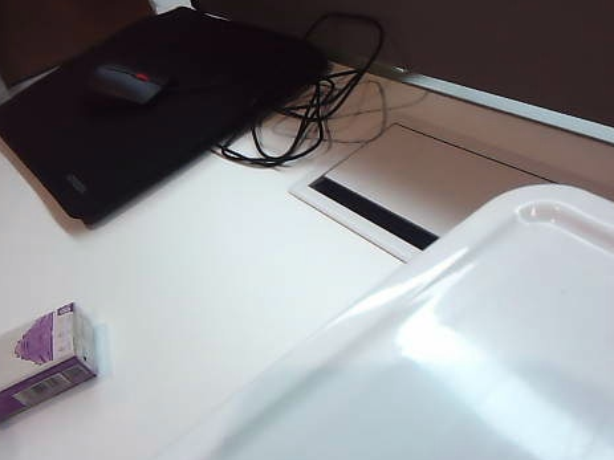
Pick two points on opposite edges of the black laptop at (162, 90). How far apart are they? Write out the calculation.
Actual size ≈ 26.5 cm
Endpoints: (33, 172), (261, 29)
Size in pixels = √((261 − 33)² + (172 − 29)²) = 269 px
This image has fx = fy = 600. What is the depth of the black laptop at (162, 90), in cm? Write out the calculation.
Distance = focal length × actual size / size in pixels = 600 × 26.5 / 269 = 59.1 cm
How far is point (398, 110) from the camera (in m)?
0.50
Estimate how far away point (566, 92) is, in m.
0.38
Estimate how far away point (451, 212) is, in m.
0.40
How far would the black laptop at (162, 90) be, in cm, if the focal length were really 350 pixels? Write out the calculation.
Distance = focal length × actual size / size in pixels = 350 × 26.5 / 269 = 34.5 cm
